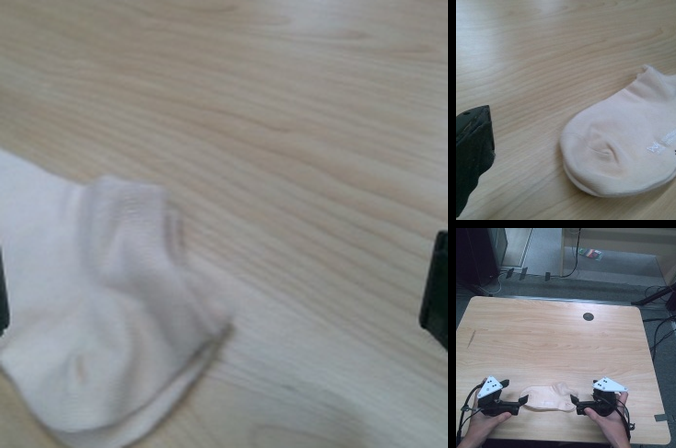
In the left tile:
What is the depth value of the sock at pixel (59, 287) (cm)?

17.0 centimetres.

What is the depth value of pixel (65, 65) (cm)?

27.5 centimetres.

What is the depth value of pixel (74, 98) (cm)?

25.2 centimetres.

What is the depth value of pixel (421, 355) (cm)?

15.0 centimetres.

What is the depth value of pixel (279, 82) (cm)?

24.3 centimetres.

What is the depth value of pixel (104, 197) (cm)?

19.7 centimetres.

